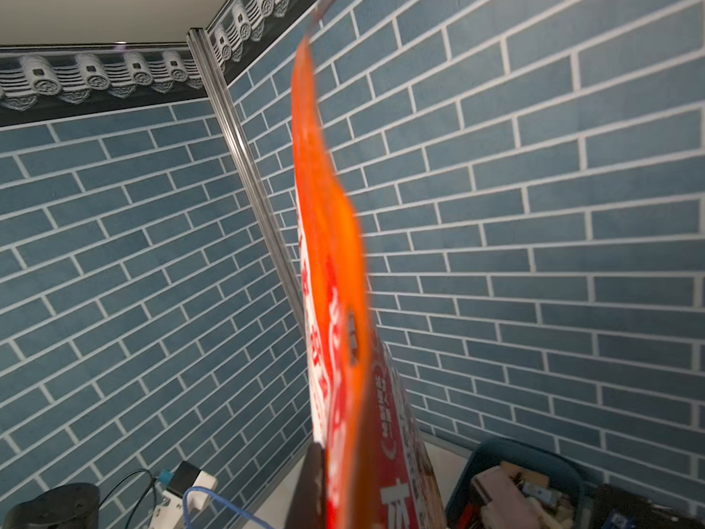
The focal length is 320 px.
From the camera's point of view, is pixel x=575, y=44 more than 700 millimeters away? Nope.
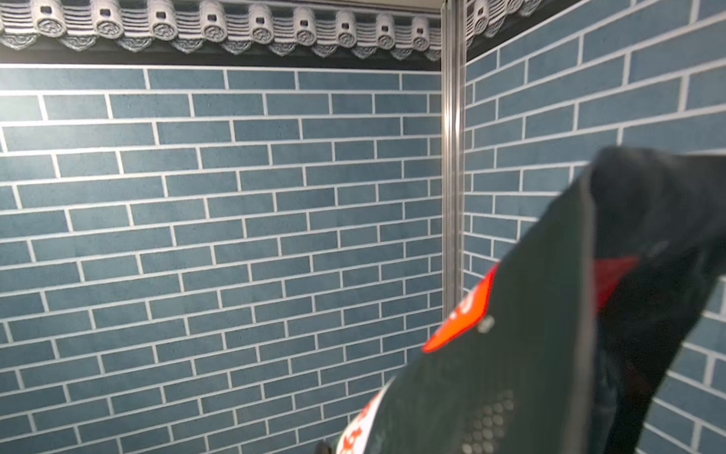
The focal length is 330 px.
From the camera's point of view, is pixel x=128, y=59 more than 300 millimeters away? Yep.
